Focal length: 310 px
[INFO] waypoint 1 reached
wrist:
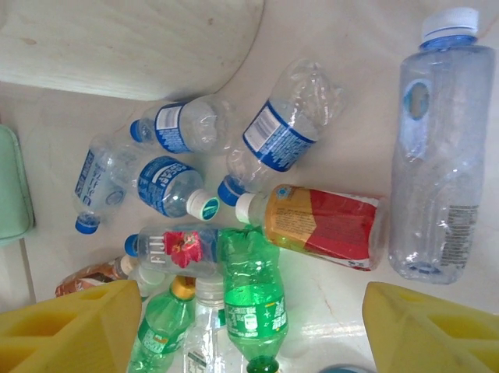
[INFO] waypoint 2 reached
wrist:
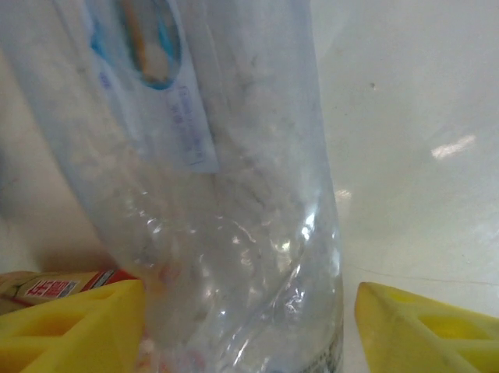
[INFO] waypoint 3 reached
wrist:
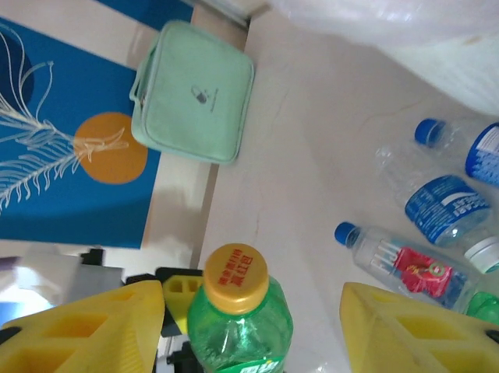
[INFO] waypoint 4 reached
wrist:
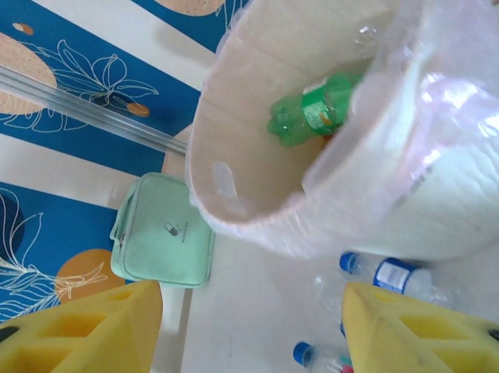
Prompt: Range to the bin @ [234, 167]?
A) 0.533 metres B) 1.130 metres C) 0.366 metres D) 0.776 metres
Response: C

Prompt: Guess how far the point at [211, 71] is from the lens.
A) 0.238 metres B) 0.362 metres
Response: B

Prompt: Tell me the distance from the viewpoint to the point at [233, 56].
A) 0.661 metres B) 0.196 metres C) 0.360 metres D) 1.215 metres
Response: C

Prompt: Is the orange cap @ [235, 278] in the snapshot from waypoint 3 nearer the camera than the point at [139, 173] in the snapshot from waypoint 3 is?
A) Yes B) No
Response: A

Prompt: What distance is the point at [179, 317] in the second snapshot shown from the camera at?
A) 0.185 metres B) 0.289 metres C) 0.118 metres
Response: C

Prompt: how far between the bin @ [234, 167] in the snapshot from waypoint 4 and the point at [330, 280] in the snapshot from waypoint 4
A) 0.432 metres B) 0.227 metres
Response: B

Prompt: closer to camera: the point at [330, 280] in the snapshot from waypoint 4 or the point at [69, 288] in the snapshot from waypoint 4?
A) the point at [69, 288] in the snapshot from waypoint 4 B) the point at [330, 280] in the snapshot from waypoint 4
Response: B

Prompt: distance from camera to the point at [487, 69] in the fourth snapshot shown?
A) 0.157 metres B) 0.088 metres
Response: A

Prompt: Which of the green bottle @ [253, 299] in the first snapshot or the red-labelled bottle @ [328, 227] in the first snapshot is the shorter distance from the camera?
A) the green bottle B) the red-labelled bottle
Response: B

